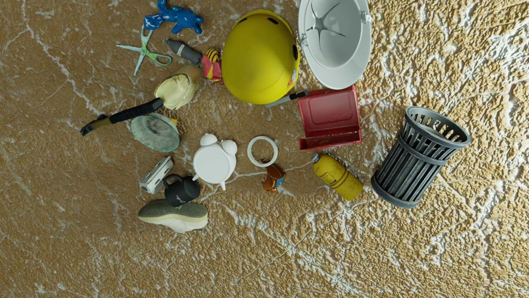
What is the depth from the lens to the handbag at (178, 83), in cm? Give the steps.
Opposite edges: (163, 105), (201, 70)
Real size across the view ≈ 14.3 cm
Size in the image = √((201 − 163)² + (105 − 70)²) = 52 px
Focal length ≈ 380 px
Distance = focal length × real size / size in the image = 380 × 14.3 / 52 = 104.5 cm
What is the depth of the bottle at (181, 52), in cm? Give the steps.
Opposite edges: (165, 39), (201, 61)
Real size across the view ≈ 11.5 cm
Size in the image = √((201 − 165)² + (61 − 39)²) = 42 px
Distance = focal length × real size / size in the image = 380 × 11.5 / 42 = 104.0 cm
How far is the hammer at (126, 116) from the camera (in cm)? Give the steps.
Opposite edges: (80, 130), (162, 101)
Real size across the view ≈ 25.1 cm
Size in the image = √((162 − 80)² + (130 − 101)²) = 87 px
Distance = focal length × real size / size in the image = 380 × 25.1 / 87 = 109.6 cm
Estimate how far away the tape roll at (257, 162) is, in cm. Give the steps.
Opposite edges: (263, 135), (263, 167)
Real size across the view ≈ 9.4 cm
Size in the image = 167 − 135 = 32 px
Distance = focal length × real size / size in the image = 380 × 9.4 / 32 = 111.6 cm
